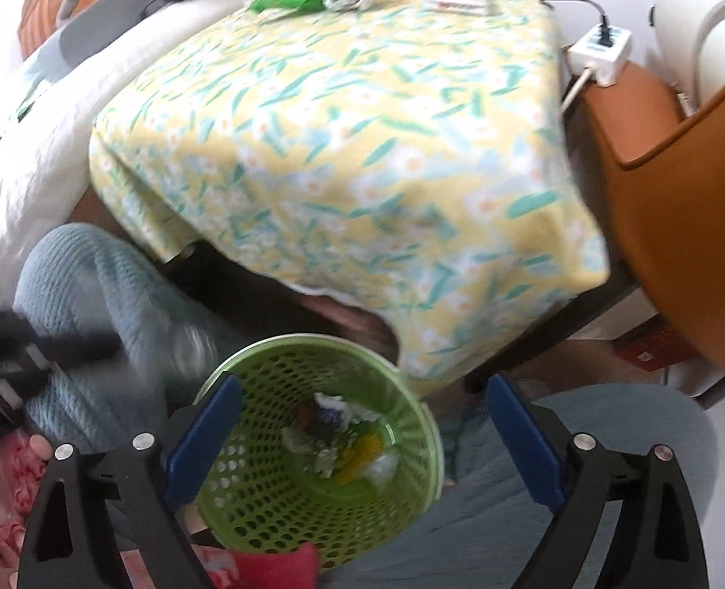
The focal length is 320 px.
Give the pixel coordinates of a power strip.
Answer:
[600,50]

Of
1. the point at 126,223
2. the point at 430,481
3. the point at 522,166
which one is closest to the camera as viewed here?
the point at 522,166

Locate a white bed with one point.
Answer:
(26, 164)

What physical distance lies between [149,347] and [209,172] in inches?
6.37

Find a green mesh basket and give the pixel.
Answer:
(259,496)

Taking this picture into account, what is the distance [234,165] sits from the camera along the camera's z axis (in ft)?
0.568

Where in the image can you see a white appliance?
(701, 23)

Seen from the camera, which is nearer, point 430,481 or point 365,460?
point 430,481

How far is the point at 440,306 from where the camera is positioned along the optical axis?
172mm

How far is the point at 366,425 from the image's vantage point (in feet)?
1.611

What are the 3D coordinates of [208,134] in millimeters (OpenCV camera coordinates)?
(-95, -98, 163)

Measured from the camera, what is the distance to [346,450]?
478 millimetres

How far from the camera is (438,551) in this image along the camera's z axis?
13.0 cm

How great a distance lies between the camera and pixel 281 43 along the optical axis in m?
0.191

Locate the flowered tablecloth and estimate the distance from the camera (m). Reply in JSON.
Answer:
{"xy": [364, 127], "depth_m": 0.130}

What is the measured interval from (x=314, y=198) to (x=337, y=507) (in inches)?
19.07

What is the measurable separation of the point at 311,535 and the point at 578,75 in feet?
2.104

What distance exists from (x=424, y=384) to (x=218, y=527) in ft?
0.866

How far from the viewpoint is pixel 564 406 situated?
155mm

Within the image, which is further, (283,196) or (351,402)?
(351,402)

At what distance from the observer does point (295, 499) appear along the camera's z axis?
1.376ft

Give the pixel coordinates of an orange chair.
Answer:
[686, 236]

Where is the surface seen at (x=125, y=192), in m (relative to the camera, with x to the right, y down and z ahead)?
(-0.245, -0.104, 0.252)
